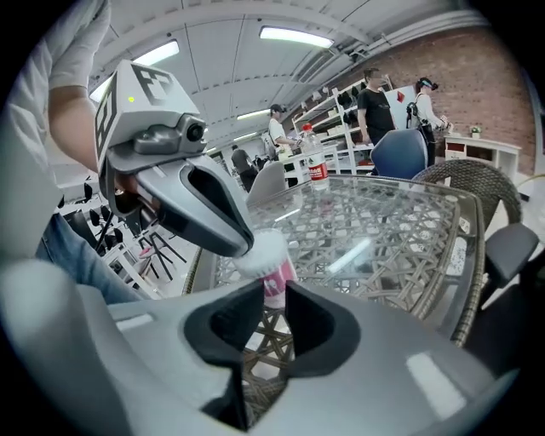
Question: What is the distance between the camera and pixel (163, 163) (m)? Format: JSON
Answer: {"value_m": 0.08}

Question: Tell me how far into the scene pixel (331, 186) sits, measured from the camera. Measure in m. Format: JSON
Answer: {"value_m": 0.46}

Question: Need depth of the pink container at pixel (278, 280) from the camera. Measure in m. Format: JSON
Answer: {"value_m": 0.11}

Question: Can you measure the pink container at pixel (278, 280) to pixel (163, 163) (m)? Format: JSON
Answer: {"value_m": 0.14}

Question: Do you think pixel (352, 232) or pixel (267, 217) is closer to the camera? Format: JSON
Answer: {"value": "pixel (352, 232)"}

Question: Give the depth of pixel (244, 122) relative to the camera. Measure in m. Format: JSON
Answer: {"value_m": 4.34}

